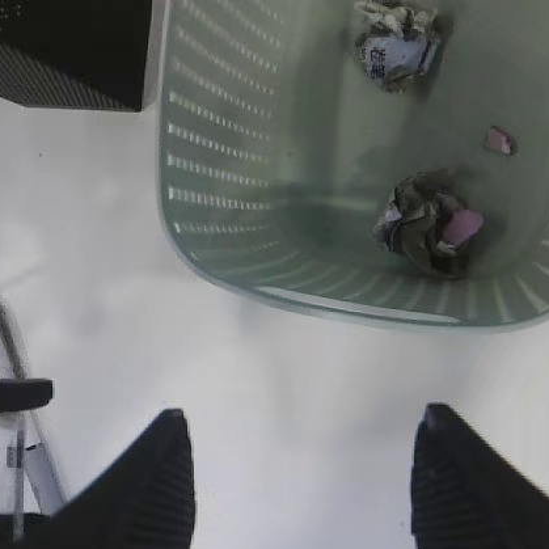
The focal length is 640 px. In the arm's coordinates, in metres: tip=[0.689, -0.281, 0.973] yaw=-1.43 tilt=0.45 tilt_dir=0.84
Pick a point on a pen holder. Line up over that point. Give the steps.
Pen holder: pixel (37, 53)
Spot straight below the gripper: (405, 314)
Offset right in the image ≈ -0.135 m
Offset up in the image ≈ 0.106 m
Image right, in the arm's axes = (cos(yaw), sin(yaw)) = (cos(-1.43), sin(-1.43)) = (0.140, -0.990)
Image up, in the arm's axes = (-sin(yaw), cos(yaw)) = (0.990, 0.140)
Move = offset right × image right + offset up × image up = -0.135 × (0.140, -0.990) + 0.106 × (0.990, 0.140) = (0.086, 0.148) m
Goal = tip + move = (0.689, -0.281) + (0.086, 0.148) = (0.775, -0.133) m
Length of the move = √(0.086² + 0.148²) = 0.171 m
Lined up before the move (within 0.02 m)? 0.171 ≥ 0.02, so no
